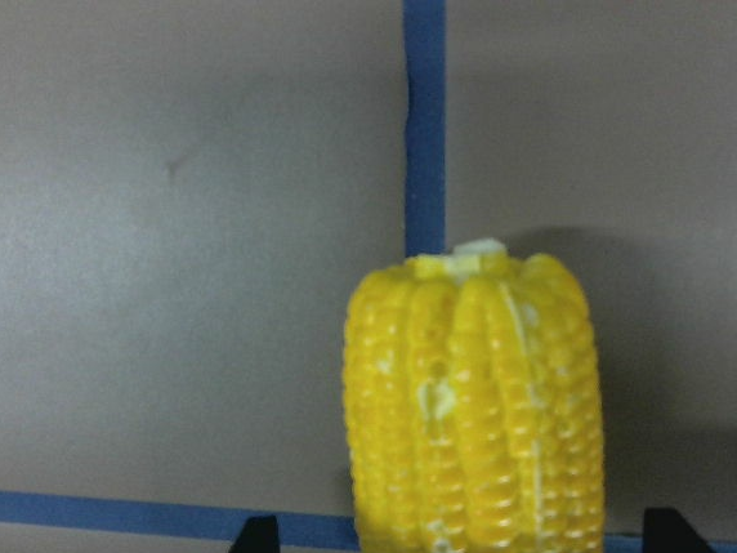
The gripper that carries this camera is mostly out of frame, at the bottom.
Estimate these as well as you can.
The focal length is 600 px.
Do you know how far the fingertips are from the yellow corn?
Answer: Around 68 mm to the yellow corn.
